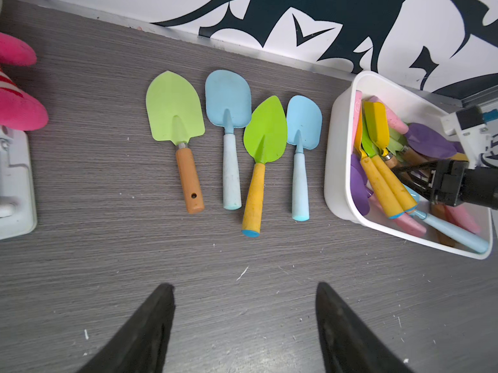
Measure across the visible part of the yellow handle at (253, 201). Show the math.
Physical size ~ 10.3 cm
Endpoints: (250, 236), (258, 163)
Apparent size = sqrt((258 - 250)**2 + (236 - 163)**2) = 73 px
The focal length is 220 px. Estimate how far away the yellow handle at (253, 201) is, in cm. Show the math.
Depth = focal length * physical size / apparent size = 220 * 10.3 / 73 = 31.0 cm
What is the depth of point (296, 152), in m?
0.36
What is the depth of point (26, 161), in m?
0.24
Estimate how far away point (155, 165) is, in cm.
29.1
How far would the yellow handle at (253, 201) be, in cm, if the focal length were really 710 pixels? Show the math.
Depth = focal length * physical size / apparent size = 710 * 10.3 / 73 = 100.2 cm
